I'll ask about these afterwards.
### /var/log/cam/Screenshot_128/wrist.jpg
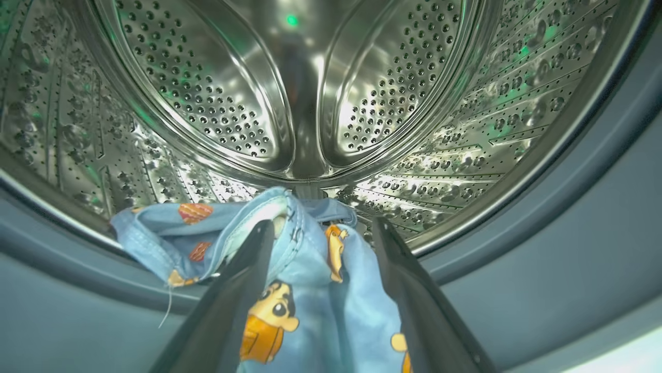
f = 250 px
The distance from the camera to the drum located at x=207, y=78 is thirty-six centimetres.
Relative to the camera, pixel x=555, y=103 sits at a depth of twenty-three centimetres.
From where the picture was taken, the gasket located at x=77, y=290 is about twelve centimetres away.
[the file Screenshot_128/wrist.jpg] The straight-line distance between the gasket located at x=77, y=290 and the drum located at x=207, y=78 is thirty-two centimetres.
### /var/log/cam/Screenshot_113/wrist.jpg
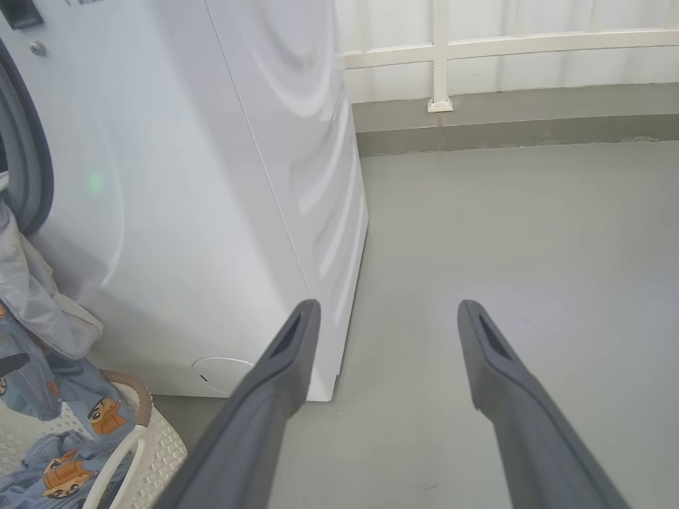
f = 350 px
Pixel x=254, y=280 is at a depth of thirty centimetres.
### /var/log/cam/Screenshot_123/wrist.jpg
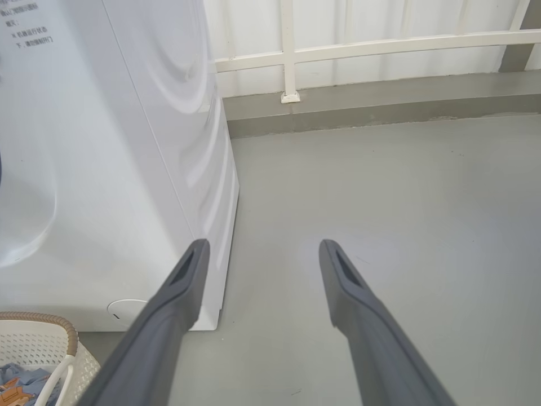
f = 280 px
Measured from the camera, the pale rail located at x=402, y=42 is ninety-one centimetres away.
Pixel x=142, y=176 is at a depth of twenty-five centimetres.
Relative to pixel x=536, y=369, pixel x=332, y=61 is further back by sixty-four centimetres.
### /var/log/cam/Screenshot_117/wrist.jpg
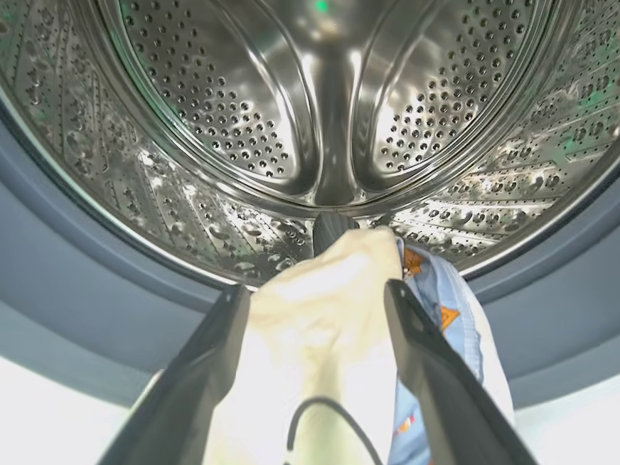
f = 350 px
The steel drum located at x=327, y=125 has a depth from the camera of forty-two centimetres.
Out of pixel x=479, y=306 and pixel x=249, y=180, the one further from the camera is pixel x=249, y=180.
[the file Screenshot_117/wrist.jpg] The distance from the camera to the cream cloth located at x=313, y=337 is sixteen centimetres.
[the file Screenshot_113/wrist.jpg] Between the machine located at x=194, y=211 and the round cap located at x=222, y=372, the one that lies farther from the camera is the round cap.
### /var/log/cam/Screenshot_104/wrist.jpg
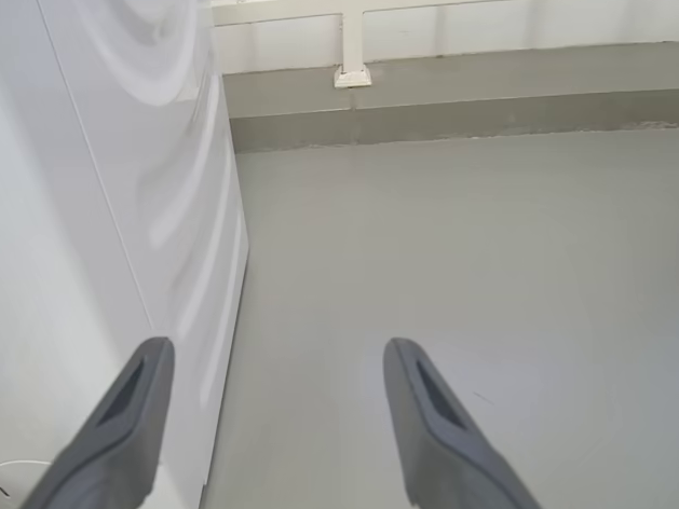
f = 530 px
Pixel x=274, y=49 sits one hundred three centimetres from the camera.
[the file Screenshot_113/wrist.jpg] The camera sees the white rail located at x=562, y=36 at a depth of seventy-nine centimetres.
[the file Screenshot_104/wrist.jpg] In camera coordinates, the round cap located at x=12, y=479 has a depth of thirty-eight centimetres.
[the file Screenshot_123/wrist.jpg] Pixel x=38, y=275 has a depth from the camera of thirty-five centimetres.
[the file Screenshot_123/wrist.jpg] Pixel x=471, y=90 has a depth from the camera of ninety-four centimetres.
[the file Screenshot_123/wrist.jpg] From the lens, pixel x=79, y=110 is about twenty-one centimetres away.
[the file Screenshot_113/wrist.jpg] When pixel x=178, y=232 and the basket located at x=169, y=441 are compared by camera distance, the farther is the basket located at x=169, y=441.
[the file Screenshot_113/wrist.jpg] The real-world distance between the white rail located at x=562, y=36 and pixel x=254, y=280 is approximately ninety-six centimetres.
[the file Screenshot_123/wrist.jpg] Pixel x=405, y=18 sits eighty-nine centimetres from the camera.
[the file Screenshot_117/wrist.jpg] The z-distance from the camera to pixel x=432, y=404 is seven centimetres.
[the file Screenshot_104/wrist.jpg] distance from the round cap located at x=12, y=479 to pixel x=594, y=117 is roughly ninety-nine centimetres
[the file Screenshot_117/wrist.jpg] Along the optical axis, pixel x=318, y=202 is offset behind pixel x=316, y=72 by eleven centimetres.
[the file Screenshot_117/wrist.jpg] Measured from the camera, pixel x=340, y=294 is nineteen centimetres away.
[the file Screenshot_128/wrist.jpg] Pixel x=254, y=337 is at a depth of thirteen centimetres.
